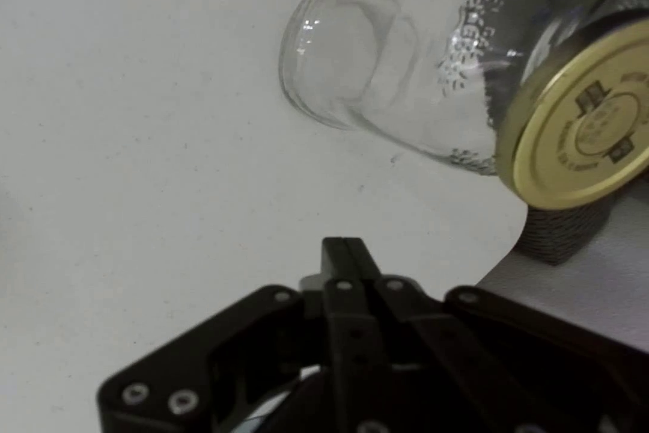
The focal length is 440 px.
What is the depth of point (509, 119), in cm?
14.1
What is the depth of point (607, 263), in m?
0.629
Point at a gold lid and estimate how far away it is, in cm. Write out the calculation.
Position in the image: (575, 131)
Edge pixels: (573, 37), (573, 206)
Apparent size = 206 - 37 = 169 px
Physical size ~ 5.8 cm
Distance = focal length * physical size / apparent size = 440 * 5.8 / 169 = 15.1 cm
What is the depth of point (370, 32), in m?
0.289
